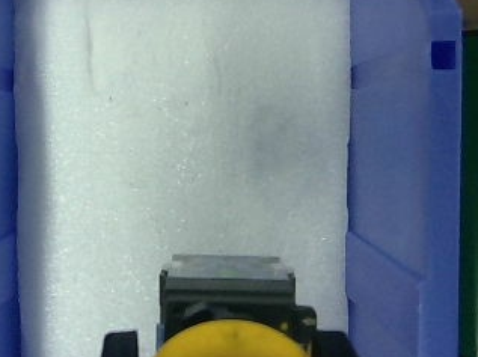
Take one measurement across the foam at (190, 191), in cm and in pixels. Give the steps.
Actual size ≈ 16.6 cm
Edges: (20, 191), (346, 191)
Apparent size = 346 - 20 = 326 px
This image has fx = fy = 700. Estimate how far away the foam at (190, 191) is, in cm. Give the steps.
Distance = focal length * actual size / apparent size = 700 * 16.6 / 326 = 35.6 cm
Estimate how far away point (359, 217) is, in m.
0.336
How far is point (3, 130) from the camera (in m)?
0.343
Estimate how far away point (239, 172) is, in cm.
35.5
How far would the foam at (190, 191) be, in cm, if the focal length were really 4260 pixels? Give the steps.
Distance = focal length * actual size / apparent size = 4260 * 16.6 / 326 = 216.9 cm
